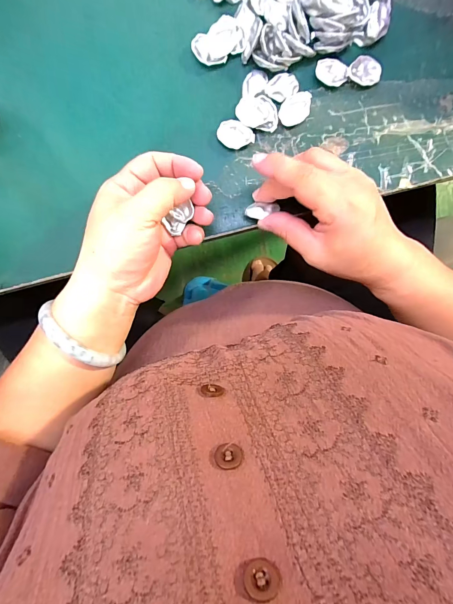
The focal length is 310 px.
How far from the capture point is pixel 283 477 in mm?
135

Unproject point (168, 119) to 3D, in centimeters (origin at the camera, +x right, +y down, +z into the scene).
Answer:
(-5.0, -15.8, 27.0)

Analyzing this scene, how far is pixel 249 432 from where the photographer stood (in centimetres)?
15.0

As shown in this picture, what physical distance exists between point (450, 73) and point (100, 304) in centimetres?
33.8

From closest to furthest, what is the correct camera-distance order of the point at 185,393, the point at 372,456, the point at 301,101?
the point at 372,456
the point at 185,393
the point at 301,101

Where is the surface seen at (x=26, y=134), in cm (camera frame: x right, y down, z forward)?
(-17.5, -14.6, 27.2)

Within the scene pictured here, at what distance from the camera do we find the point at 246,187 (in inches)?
10.59

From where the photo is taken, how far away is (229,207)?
271mm

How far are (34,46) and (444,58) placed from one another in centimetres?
34.8

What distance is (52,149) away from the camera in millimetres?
275

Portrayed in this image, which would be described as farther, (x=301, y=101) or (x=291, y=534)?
(x=301, y=101)

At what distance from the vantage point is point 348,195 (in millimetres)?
204

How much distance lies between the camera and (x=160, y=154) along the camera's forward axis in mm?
227

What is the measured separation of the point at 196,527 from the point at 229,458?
2.9 cm

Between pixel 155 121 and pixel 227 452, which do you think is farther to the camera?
pixel 155 121

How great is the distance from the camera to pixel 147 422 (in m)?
0.161

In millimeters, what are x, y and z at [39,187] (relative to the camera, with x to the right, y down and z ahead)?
(-167, -102, 279)

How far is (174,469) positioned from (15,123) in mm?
308

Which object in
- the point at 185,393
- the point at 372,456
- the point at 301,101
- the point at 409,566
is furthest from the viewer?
the point at 301,101

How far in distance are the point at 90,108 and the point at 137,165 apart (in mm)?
103

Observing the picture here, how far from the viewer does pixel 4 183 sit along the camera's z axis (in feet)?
0.904

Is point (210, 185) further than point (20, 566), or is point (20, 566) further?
point (210, 185)

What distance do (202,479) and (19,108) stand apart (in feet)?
1.066
